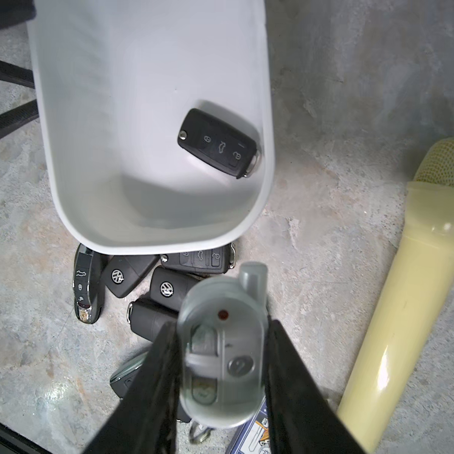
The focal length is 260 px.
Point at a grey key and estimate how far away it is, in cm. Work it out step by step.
Position in the image: (220, 369)
Endpoints: (180, 346), (264, 344)
Apparent size = √((264 - 180)² + (346 - 344)²) = 84 px
Actual size ≈ 2.8 cm
Depth = focal length × actual size / apparent size = 260 × 2.8 / 84 = 8.7 cm
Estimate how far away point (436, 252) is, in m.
0.163
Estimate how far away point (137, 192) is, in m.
0.237
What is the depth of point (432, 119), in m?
0.189
